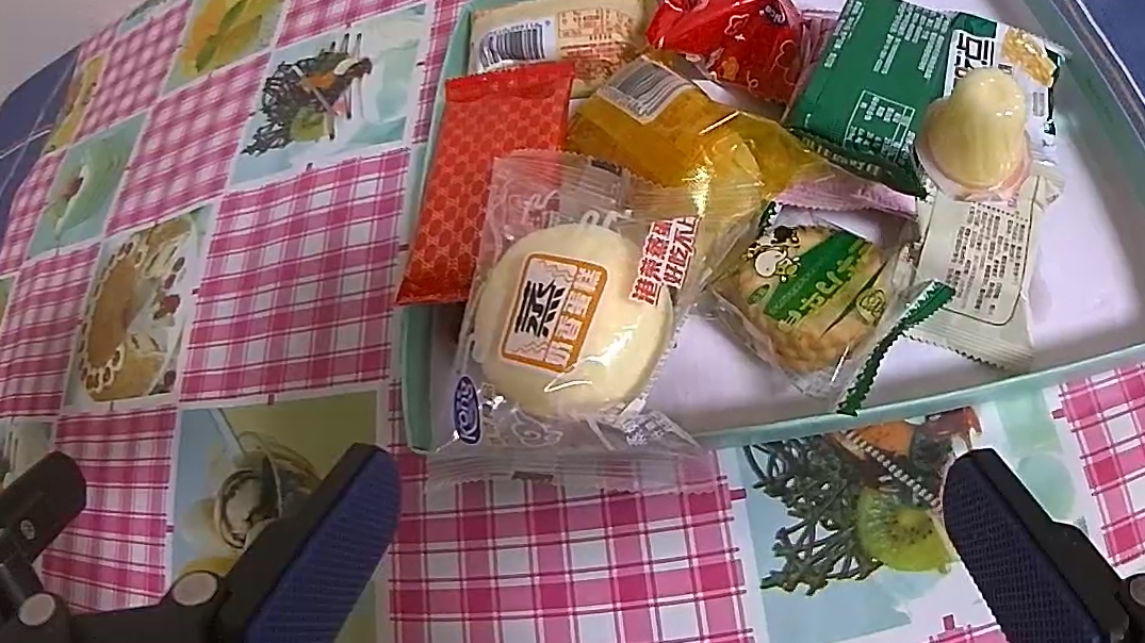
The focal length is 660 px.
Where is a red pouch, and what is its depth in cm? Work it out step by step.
Location: (731, 20)
Endpoints: (654, 8), (805, 43)
Size in the image = √((805 − 654)² + (43 − 8)²) = 155 px
True size ≈ 6.5 cm
Distance = focal length × true size ÷ size in the image = 660 × 6.5 ÷ 155 = 27.7 cm
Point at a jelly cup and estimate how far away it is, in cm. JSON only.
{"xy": [976, 132], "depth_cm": 20.5}
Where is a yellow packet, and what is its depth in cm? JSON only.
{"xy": [677, 132], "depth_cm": 20.8}
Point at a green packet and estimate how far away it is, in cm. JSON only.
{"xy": [890, 79], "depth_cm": 20.7}
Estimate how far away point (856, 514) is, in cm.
19.8
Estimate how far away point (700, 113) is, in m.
0.208
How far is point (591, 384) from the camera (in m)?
0.161
